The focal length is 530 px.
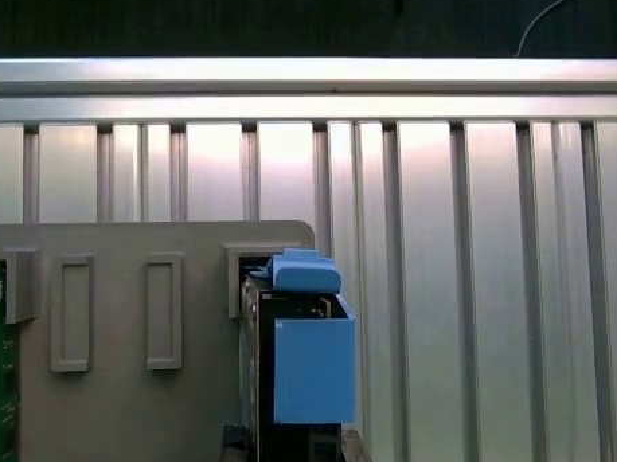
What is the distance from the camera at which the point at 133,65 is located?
28.3cm

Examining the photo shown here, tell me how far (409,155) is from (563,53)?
1110mm

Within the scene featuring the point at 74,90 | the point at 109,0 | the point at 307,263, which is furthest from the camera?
the point at 109,0

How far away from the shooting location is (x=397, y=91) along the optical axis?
30.9 centimetres

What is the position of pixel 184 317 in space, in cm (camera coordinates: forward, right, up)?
(27.2, -6.4, -4.5)

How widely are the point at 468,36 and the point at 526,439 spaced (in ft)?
3.481

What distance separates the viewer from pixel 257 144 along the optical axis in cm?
29.4

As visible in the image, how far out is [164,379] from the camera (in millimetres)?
270

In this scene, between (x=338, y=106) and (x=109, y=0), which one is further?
(x=109, y=0)

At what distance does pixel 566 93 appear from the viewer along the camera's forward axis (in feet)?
1.076

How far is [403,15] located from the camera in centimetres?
117.0

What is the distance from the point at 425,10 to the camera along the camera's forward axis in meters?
1.179

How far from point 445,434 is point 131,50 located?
1.019m

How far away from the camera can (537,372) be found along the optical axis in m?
0.313

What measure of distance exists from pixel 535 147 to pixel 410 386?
0.510ft

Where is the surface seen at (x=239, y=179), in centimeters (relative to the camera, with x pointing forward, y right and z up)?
(29.0, -3.8, 2.8)

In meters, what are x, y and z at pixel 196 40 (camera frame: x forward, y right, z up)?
(1.097, -0.235, 0.401)

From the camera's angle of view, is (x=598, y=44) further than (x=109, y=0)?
Yes

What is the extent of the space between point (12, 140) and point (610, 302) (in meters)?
0.349

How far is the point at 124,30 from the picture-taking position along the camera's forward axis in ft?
3.530

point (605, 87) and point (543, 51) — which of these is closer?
point (605, 87)

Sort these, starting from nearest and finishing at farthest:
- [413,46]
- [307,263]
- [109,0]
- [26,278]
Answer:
[307,263] → [26,278] → [109,0] → [413,46]

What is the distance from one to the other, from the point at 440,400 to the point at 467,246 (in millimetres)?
88
